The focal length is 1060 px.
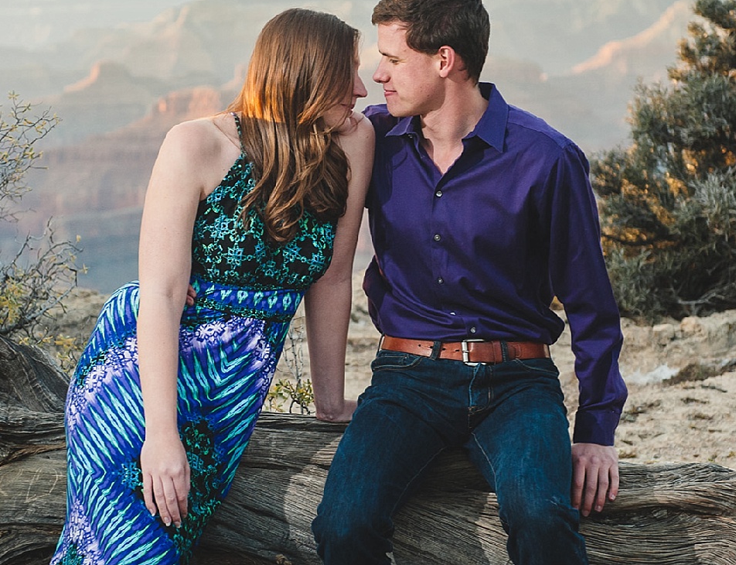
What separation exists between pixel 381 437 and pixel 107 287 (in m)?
4.38

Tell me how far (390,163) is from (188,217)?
0.61 meters

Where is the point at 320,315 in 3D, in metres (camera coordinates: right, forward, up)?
(-0.12, 2.68, -0.08)

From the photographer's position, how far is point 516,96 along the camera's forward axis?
1148 centimetres

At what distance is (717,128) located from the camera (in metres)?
7.38

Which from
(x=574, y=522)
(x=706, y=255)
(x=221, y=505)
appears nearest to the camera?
(x=574, y=522)

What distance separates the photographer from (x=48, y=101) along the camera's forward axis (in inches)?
374

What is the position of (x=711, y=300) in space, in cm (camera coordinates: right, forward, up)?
(230, 719, -12)

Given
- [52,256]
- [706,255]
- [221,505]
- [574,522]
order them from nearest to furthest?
[574,522], [221,505], [52,256], [706,255]

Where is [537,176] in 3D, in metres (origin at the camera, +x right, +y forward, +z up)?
(0.42, 2.64, 0.27)

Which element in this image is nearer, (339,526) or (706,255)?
(339,526)

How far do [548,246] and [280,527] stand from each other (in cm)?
102

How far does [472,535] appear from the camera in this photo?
266 cm

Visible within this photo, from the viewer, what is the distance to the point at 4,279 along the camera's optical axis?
4.50m

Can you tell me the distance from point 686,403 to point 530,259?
11.1 feet

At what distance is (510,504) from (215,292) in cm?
85

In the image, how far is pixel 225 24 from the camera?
1044 centimetres

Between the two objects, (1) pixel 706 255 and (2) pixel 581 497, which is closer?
(2) pixel 581 497

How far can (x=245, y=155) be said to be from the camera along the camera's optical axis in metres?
2.47

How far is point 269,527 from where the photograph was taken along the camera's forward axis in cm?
282

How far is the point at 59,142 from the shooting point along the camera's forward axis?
959 cm

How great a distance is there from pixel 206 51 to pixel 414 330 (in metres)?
8.57
